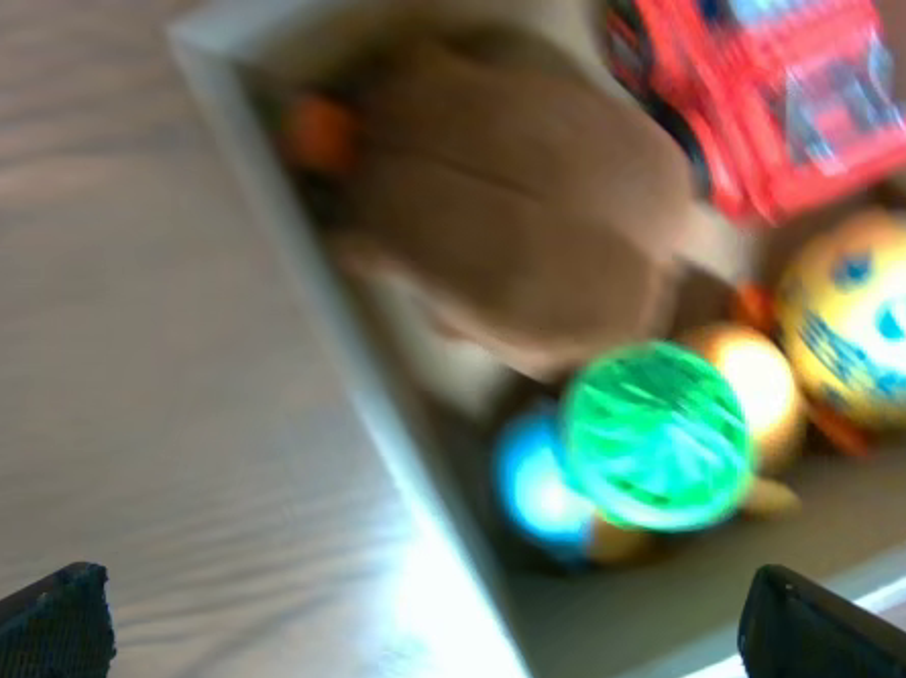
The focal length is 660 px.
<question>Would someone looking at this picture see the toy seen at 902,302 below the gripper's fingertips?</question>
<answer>No.</answer>
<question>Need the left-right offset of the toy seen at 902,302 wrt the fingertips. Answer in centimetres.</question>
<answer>13.2 cm right.</answer>
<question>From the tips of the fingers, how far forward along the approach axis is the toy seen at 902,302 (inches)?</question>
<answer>3.8 in.</answer>
